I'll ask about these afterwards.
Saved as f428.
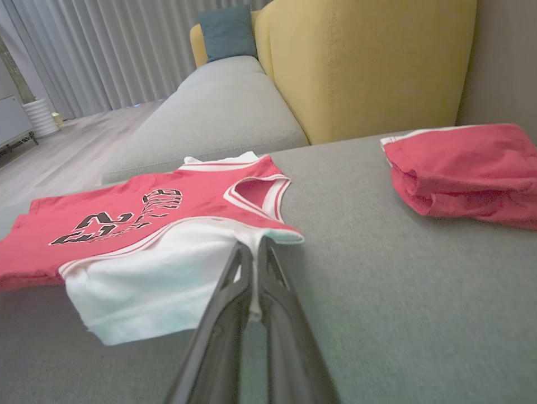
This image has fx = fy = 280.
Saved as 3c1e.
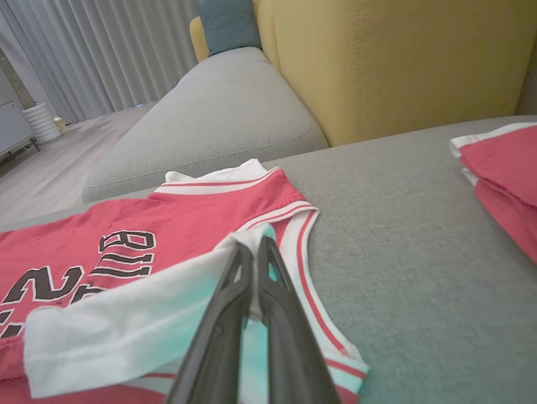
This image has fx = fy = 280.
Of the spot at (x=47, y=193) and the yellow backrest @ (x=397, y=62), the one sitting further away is the spot at (x=47, y=193).
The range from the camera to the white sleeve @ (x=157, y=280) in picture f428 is 12.6 cm.
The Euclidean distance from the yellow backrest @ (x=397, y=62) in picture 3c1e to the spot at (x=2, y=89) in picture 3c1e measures 377.9 cm.
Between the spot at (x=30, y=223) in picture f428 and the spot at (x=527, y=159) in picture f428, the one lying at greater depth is the spot at (x=30, y=223) in picture f428.
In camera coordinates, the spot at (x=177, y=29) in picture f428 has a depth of 329.7 cm.
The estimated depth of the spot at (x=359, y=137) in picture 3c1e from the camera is 51.9 cm.
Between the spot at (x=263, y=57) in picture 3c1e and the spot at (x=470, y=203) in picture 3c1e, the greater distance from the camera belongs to the spot at (x=263, y=57) in picture 3c1e.
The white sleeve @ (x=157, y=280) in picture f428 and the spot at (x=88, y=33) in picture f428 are 421.2 cm apart.
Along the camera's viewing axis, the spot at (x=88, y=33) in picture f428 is 320.0 cm out.
